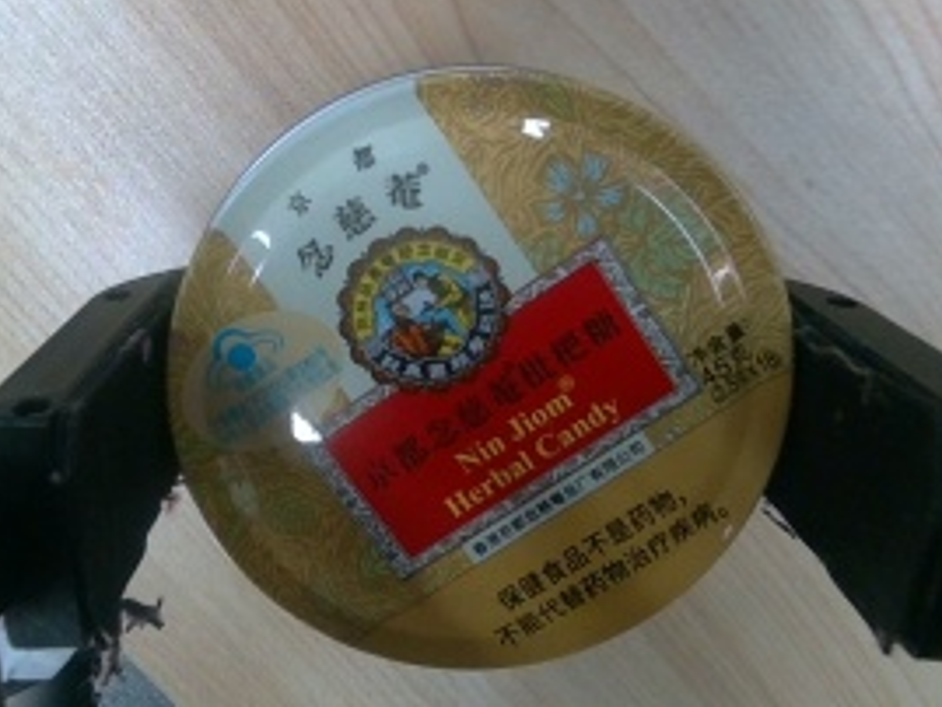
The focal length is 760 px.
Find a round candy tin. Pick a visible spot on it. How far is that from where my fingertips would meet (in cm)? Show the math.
Where the fingertips would meet: at (447, 330), depth ≈ 11.2 cm
Round candy tin: at (478, 358), depth ≈ 7.8 cm
Forward = object depth - fingertip depth = 7.8 - 11.2 = -3.4 cm
Right of the fingertips ≈ 0.0 cm
Down from the fingertips ≈ 0.1 cm
Distance = √(forward² + right² + down²) = √((-3.4)² + 0.0² + 0.1²) = 3.4 cm
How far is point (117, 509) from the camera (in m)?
0.08
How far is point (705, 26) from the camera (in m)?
0.12
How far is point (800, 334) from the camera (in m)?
0.08
